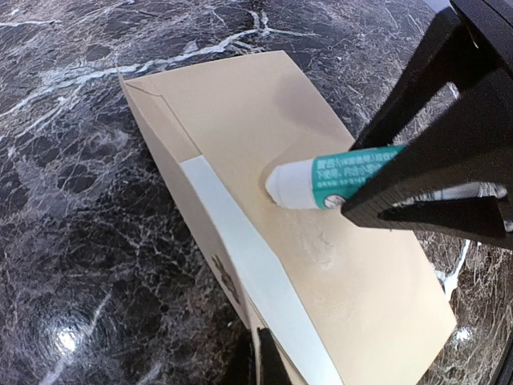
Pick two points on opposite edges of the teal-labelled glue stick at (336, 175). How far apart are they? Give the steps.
True span ≈ 2.0 cm
Edges: (333, 155), (341, 204)
Apparent span = √((341 - 333)² + (204 - 155)²) = 50 px
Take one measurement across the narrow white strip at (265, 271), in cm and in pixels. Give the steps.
True span ≈ 1.9 cm
Edges: (242, 283), (281, 263)
Apparent span = √((281 - 242)² + (283 - 263)²) = 44 px
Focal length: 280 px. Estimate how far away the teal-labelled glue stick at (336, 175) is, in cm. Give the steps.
Distance from the camera = focal length · true span / apparent span = 280 · 2.0 / 50 = 11.2 cm
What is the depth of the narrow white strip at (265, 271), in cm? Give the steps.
Distance from the camera = focal length · true span / apparent span = 280 · 1.9 / 44 = 12.1 cm
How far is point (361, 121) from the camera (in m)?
0.165
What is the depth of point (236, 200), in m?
0.123
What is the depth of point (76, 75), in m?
0.127
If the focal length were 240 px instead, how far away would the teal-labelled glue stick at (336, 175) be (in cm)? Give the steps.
Distance from the camera = focal length · true span / apparent span = 240 · 2.0 / 50 = 9.6 cm
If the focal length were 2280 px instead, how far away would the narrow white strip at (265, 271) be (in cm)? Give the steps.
Distance from the camera = focal length · true span / apparent span = 2280 · 1.9 / 44 = 98.5 cm
